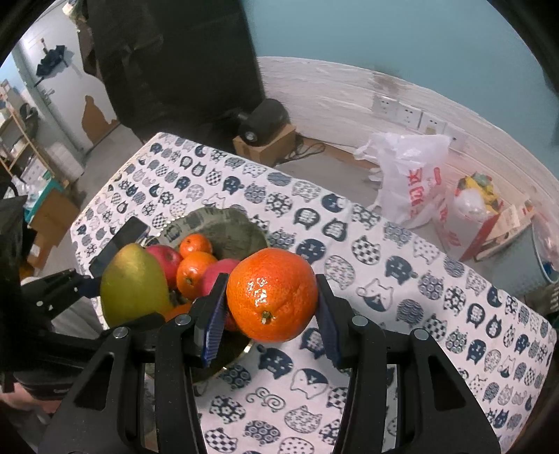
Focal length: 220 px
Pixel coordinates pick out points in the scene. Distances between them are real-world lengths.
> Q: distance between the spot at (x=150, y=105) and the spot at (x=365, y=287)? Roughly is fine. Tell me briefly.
The distance is about 771mm.
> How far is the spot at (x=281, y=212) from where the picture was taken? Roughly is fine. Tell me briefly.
Its depth is about 324mm.
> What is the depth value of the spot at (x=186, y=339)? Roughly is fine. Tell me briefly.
Roughly 69mm from the viewpoint.
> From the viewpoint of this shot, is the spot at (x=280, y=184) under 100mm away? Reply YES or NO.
NO
